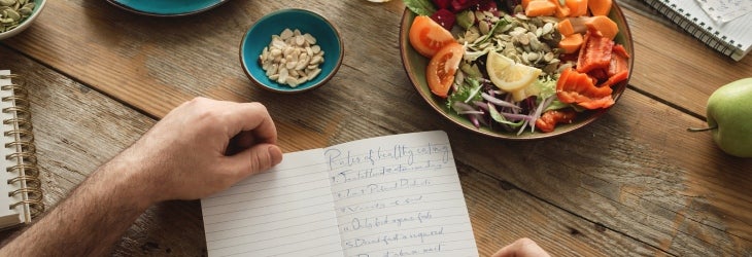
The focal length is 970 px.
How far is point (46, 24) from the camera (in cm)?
86.7
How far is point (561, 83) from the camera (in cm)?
82.2
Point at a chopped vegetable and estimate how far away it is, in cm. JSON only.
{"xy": [582, 90], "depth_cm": 82.4}
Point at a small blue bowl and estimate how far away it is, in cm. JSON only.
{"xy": [277, 28], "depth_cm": 85.6}
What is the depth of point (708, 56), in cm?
88.8
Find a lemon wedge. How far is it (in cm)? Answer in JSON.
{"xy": [510, 74], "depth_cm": 82.6}
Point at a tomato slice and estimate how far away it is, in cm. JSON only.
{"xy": [444, 68], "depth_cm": 82.9}
